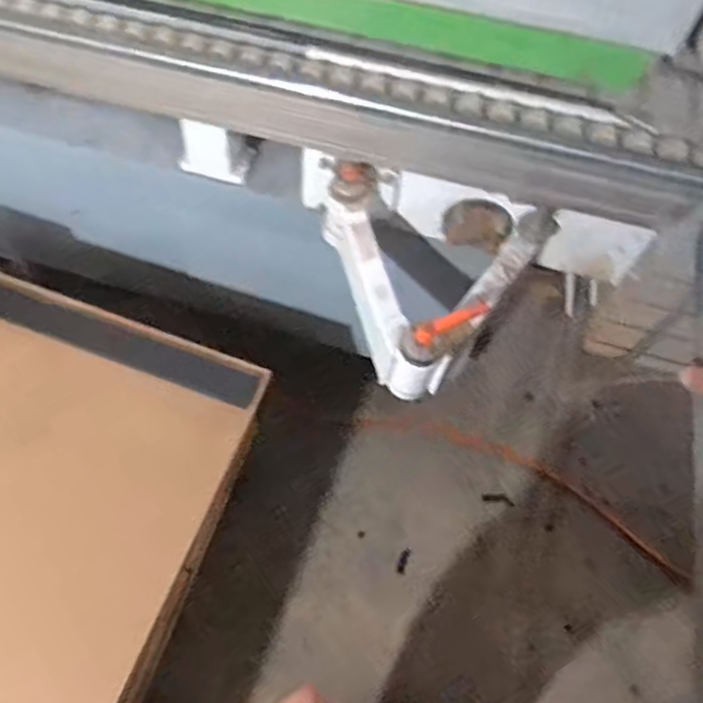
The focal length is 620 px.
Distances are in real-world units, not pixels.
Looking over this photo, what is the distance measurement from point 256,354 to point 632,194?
95.8cm

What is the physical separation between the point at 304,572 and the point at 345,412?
1.241ft

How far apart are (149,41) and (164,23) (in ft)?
0.14

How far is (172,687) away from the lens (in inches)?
49.94

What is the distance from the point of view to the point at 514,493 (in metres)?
1.50

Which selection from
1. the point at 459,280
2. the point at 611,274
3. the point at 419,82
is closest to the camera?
the point at 419,82

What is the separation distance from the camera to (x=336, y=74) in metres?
0.83

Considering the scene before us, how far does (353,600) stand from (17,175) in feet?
3.98

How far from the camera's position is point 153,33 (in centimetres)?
81.9

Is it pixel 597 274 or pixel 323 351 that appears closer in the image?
pixel 597 274

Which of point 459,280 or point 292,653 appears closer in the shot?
point 459,280

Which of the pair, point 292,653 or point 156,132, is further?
point 292,653

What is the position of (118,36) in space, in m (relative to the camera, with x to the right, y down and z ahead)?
(-0.321, -0.433, 0.823)

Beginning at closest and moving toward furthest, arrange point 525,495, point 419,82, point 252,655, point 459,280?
1. point 419,82
2. point 459,280
3. point 252,655
4. point 525,495

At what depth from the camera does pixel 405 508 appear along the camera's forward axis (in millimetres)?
1518

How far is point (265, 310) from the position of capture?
4.938 feet

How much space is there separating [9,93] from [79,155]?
0.546 feet

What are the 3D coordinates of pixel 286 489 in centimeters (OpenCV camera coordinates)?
(-15.7, 32.5, 147.8)

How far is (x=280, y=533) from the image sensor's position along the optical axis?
1452mm

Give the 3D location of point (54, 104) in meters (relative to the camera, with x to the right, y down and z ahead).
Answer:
(-0.574, -0.477, 1.152)

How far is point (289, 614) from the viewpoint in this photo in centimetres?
135.9

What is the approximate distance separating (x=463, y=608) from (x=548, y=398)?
61.0 cm

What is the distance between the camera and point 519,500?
4.937 feet
